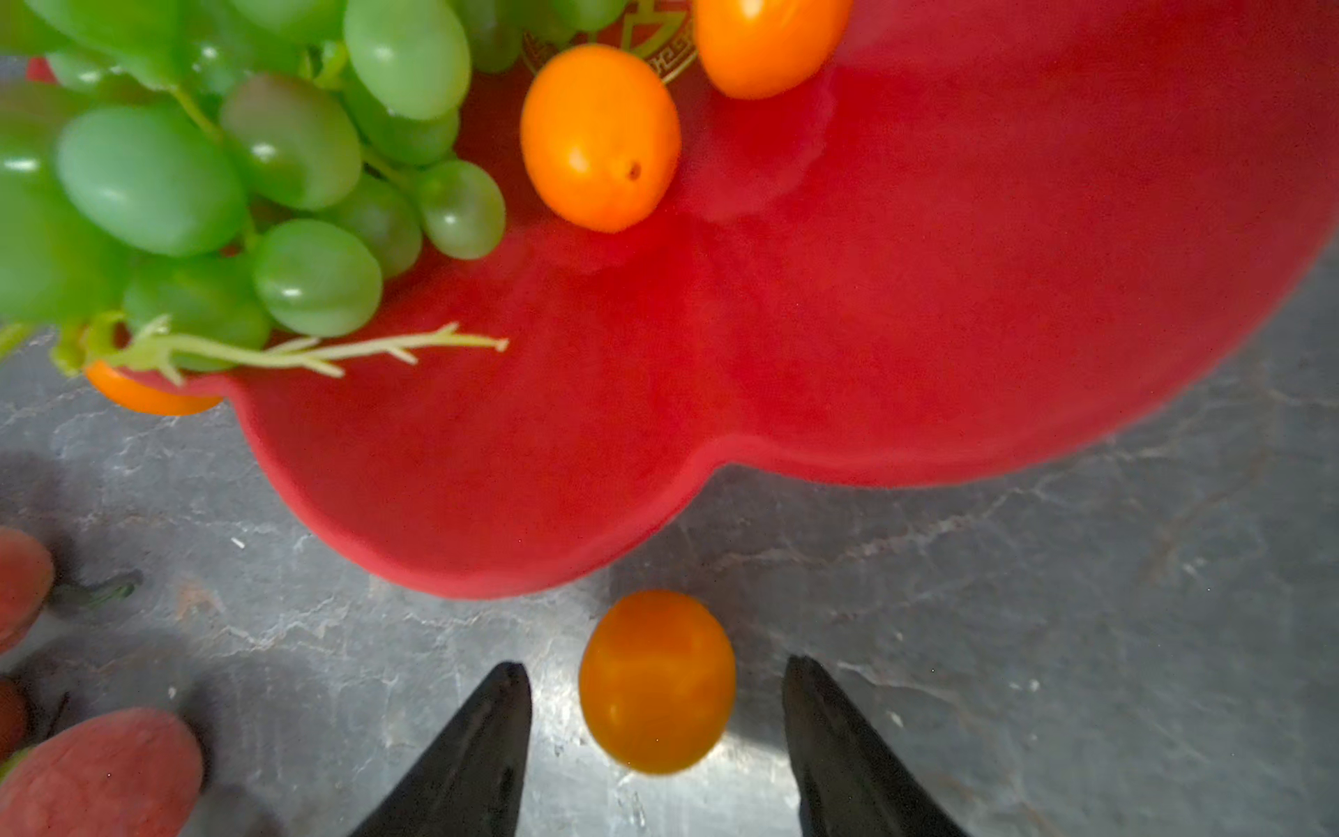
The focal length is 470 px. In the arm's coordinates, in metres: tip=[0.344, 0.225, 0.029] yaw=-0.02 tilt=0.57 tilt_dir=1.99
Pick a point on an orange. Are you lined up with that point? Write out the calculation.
Orange: pixel (657, 681)
Where the gripper would land: (648, 684)
Gap right in the picture ≈ 0.003 m
Gap up in the picture ≈ 0.004 m
Picture right, in the arm's axes = (cos(yaw), sin(yaw)) = (cos(-0.02), sin(-0.02)) = (1.000, -0.020)
Picture up, in the arm's axes = (-sin(yaw), cos(yaw)) = (0.020, 1.000)
Move = gap right × picture right + gap up × picture up = 0.003 × (1.000, -0.020) + 0.004 × (0.020, 1.000) = (0.003, 0.004) m
Goal = tip + move = (0.344, 0.225) + (0.003, 0.004) = (0.347, 0.229) m
Length of the move = √(0.003² + 0.004²) = 0.005 m
Lined up (within 0.02 m)? 0.005 < 0.02, so yes
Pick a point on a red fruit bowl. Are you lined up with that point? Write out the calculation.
Red fruit bowl: pixel (942, 290)
Where the gripper would land: (648, 684)
Gap right in the picture ≈ 0.050 m
Gap up in the picture ≈ 0.067 m
Picture right, in the arm's axes = (cos(yaw), sin(yaw)) = (cos(-0.02), sin(-0.02)) = (1.000, -0.020)
Picture up, in the arm's axes = (-sin(yaw), cos(yaw)) = (0.020, 1.000)
Move = gap right × picture right + gap up × picture up = 0.050 × (1.000, -0.020) + 0.067 × (0.020, 1.000) = (0.051, 0.066) m
Goal = tip + move = (0.344, 0.225) + (0.051, 0.066) = (0.395, 0.291) m
Length of the move = √(0.051² + 0.066²) = 0.083 m
Lined up (within 0.02 m)? 0.083 ≥ 0.02, so no
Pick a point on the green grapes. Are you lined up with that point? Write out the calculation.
Green grapes: pixel (182, 166)
Where the gripper would land: (648, 684)
Gap right in the picture ≈ -0.053 m
Gap up in the picture ≈ 0.081 m
Picture right, in the arm's axes = (cos(yaw), sin(yaw)) = (cos(-0.02), sin(-0.02)) = (1.000, -0.020)
Picture up, in the arm's axes = (-sin(yaw), cos(yaw)) = (0.020, 1.000)
Move = gap right × picture right + gap up × picture up = -0.053 × (1.000, -0.020) + 0.081 × (0.020, 1.000) = (-0.051, 0.082) m
Goal = tip + move = (0.344, 0.225) + (-0.051, 0.082) = (0.293, 0.307) m
Length of the move = √((-0.051)² + 0.082²) = 0.097 m
Lined up (within 0.02 m)? 0.097 ≥ 0.02, so no
